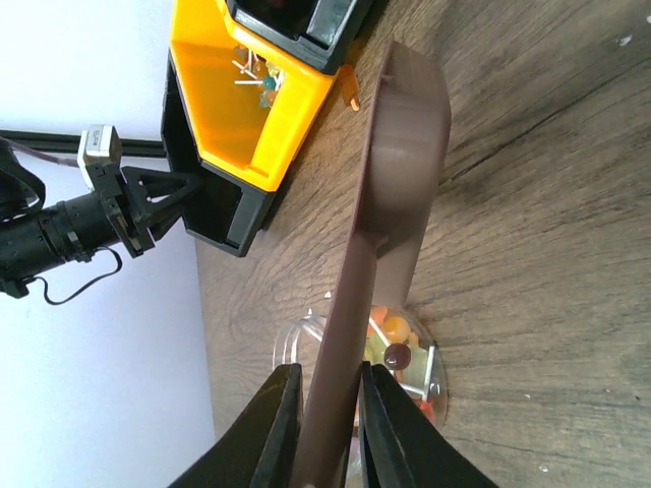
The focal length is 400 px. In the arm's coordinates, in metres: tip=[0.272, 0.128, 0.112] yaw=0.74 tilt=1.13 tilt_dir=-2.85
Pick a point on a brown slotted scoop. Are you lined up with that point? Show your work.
Brown slotted scoop: at (403, 155)
Spot straight below the gripper: (582, 336)
Error right in the picture ≈ -0.008 m
Error up in the picture ≈ 0.060 m
Picture right, in the arm's axes = (cos(yaw), sin(yaw)) = (cos(0.74), sin(0.74)) = (0.738, 0.674)
Picture up, in the arm's axes = (-sin(yaw), cos(yaw)) = (-0.674, 0.738)
Move = error right · picture right + error up · picture up = -0.008 · (0.738, 0.674) + 0.060 · (-0.674, 0.738) = (-0.046, 0.039) m
Goal = tip + move = (0.272, 0.128) + (-0.046, 0.039) = (0.226, 0.167) m
Length of the move = √((-0.046)² + 0.039²) = 0.060 m
Lined up (within 0.02 m)? 0.060 ≥ 0.02, so no
